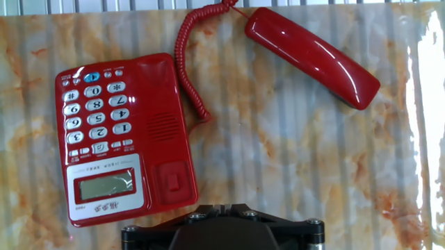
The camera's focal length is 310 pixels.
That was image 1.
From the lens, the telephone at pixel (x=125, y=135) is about 40.2 centimetres away.
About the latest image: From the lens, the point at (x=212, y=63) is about 44.7 centimetres away.
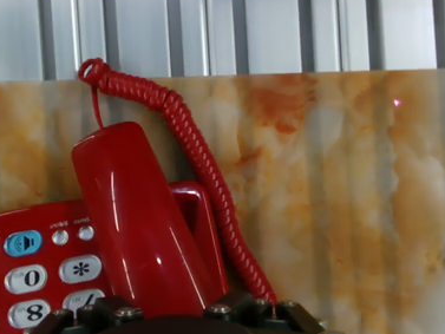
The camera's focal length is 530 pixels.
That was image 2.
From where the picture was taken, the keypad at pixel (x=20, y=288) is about 28.8 centimetres away.
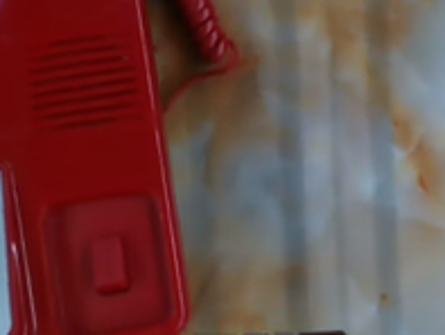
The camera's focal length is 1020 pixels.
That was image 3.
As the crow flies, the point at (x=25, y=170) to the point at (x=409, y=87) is 16.7 centimetres.
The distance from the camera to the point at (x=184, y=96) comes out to 44.8 centimetres.
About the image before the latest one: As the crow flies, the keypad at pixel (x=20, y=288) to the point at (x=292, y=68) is 20.5 centimetres.
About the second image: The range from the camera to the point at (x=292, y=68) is 33.3 centimetres.
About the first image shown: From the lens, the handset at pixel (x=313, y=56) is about 40.2 centimetres away.
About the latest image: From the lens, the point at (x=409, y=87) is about 44.3 centimetres away.
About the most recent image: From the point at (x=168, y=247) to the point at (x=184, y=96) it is 7.5 centimetres.
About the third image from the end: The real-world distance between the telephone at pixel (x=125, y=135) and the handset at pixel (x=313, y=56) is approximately 26.0 centimetres.
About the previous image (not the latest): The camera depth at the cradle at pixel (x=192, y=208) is 30.4 centimetres.
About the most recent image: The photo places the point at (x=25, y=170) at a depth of 40.4 centimetres.
